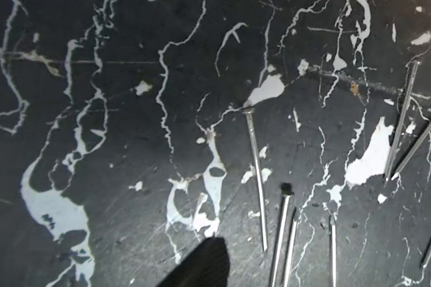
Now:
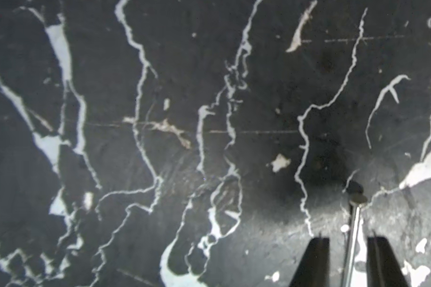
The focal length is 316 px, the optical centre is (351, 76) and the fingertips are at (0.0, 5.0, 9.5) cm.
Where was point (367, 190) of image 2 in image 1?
[217, 109]
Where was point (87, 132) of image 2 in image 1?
out of view
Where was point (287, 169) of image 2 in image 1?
[149, 93]
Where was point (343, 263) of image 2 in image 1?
[199, 170]
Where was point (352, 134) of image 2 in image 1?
[204, 65]
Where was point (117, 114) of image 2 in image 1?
out of view
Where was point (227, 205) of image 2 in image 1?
[93, 124]
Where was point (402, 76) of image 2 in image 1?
[241, 23]
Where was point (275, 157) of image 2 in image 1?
[138, 83]
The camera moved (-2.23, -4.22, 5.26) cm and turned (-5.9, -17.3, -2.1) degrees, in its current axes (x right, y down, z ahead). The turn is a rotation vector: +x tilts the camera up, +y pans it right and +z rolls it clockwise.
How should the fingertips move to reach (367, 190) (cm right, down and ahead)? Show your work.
Match in image 1: (217, 109)
Lens distortion: small
With the camera's turn undone = (217, 109) rotated by (5.9, 17.3, 2.1) degrees = (320, 72)
Disparity in y = 72 - 190 = -118 px
Pixels from centre = 72 - 76 = -4 px
Depth = (focal length · move down - pixels from centre · move ahead) / disparity = (316 · (-4.22) - (-4) · 5.26) / (-118) = (-1333.52 - (-21.04)) / (-118) = -1312.48 / (-118) = 11.1 cm
Right of the camera ≈ 0.6 cm
Down from the camera ≈ 3.8 cm
Offset = (right, down, depth) - fingertips = (0.6, 3.8, 11.1) - (0.0, 5.0, 9.5) = (0.6, -1.2, 1.6) cm
Is that point where the fingertips would close? no
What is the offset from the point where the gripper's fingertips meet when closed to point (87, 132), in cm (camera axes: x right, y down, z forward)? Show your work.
Match in image 1: out of view, so can't triangulate
Depth ≈ 10.4 cm
Right of the camera = (x - centre x) · depth / focal length = (87 - 351) · 10.4 / 316 = -8.7 cm
Down from the camera = (y - centre y) · depth / focal length = (132 - 76) · 10.4 / 316 = 1.8 cm
Offset = (right, down, depth) - fingertips = (-8.7, 1.8, 10.4) - (0.0, 5.0, 9.5) = (-8.7, -3.2, 0.9) cm
Is that point where the fingertips would close? no
